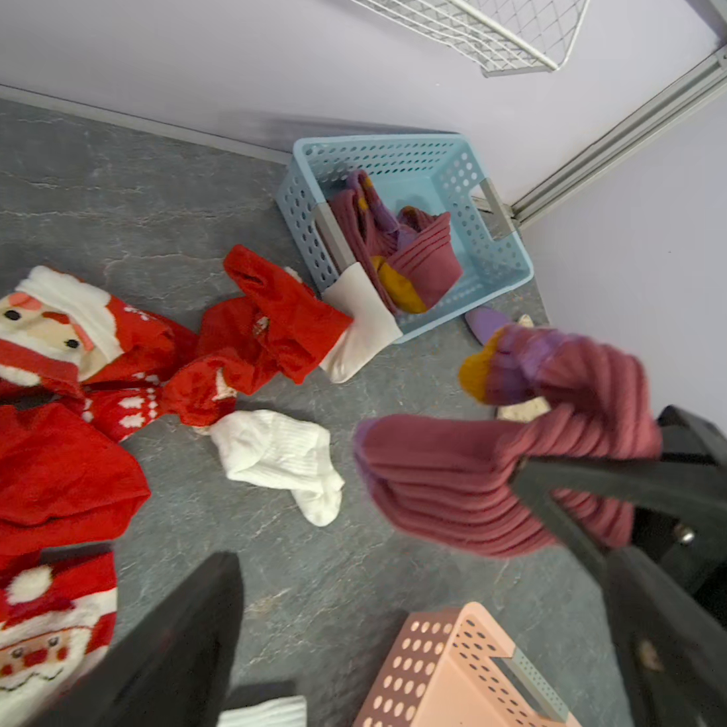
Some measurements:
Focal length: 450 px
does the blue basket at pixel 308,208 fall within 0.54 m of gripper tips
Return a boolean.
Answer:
true
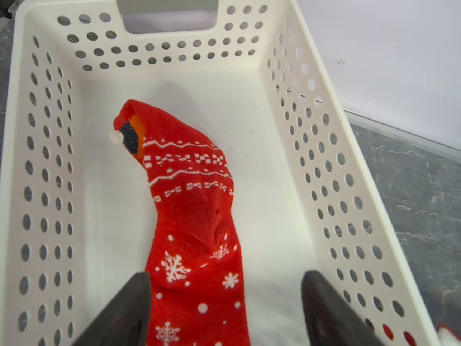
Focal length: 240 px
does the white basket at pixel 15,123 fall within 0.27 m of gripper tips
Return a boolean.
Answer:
true
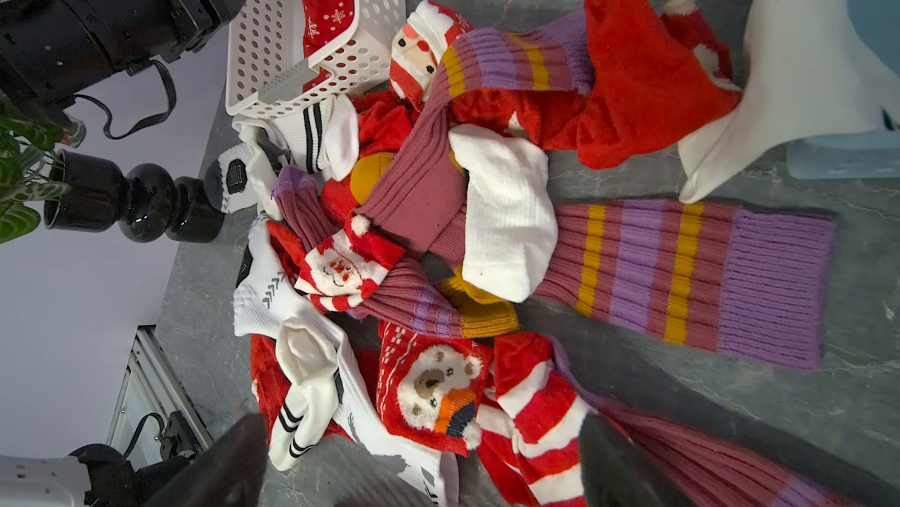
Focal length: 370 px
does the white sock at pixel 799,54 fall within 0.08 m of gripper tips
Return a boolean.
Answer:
false
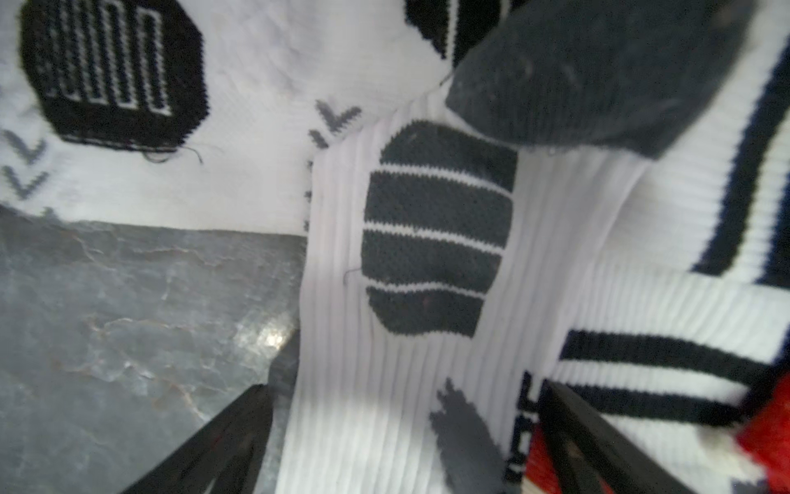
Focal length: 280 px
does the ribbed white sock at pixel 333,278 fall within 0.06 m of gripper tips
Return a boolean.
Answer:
true
